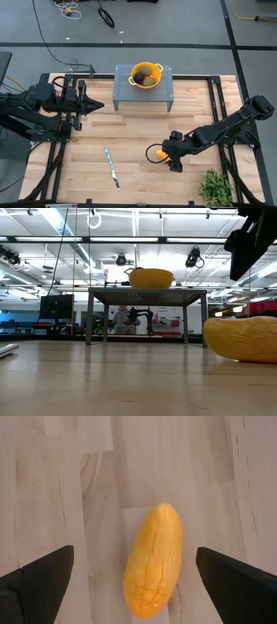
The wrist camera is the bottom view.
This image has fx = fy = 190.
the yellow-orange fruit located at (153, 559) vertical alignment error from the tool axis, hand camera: Down by 3.8 centimeters.
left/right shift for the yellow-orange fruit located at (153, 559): Right by 1.9 centimeters.
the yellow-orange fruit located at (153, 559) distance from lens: 17.2 centimeters.
